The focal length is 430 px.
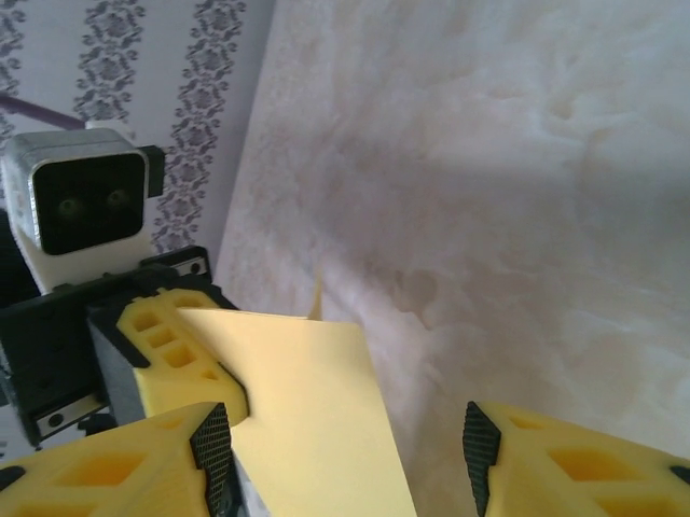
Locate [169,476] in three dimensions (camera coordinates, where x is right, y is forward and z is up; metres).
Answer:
(-0.028, 0.066, -0.034)

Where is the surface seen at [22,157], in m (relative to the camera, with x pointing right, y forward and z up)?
(-0.114, 0.148, 0.037)

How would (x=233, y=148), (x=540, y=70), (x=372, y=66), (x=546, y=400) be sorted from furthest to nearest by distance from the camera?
(x=233, y=148), (x=372, y=66), (x=540, y=70), (x=546, y=400)

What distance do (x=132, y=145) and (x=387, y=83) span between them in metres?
0.18

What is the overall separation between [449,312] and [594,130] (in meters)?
0.10

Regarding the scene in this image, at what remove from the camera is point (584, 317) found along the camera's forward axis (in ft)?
0.47

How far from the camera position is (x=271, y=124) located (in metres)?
0.53

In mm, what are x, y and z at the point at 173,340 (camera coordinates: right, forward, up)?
(-68, 166, -31)

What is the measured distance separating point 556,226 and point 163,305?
0.519ft

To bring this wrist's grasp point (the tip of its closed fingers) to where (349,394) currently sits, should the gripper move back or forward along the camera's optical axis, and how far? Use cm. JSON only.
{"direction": "forward", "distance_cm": 2.3}

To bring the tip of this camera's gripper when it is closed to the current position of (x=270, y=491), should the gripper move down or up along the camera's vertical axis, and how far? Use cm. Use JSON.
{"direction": "down", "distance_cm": 5.8}

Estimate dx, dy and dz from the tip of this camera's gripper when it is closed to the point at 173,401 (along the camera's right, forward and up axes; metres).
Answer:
(-0.061, 0.055, -0.013)

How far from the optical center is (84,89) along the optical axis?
599mm

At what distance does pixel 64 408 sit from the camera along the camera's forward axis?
183mm

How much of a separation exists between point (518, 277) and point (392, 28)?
0.21 metres

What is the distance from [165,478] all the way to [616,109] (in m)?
0.17

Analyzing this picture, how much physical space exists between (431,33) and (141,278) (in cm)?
20.8

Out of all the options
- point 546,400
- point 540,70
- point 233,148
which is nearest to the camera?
point 546,400

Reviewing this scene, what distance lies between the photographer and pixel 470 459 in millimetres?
91

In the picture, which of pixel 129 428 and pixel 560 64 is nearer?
pixel 129 428

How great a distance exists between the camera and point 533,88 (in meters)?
0.17

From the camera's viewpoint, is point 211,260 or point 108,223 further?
point 211,260

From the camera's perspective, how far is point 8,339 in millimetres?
157

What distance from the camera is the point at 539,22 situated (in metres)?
0.18

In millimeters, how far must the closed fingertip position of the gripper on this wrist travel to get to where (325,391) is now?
31

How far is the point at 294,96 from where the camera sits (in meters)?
0.47
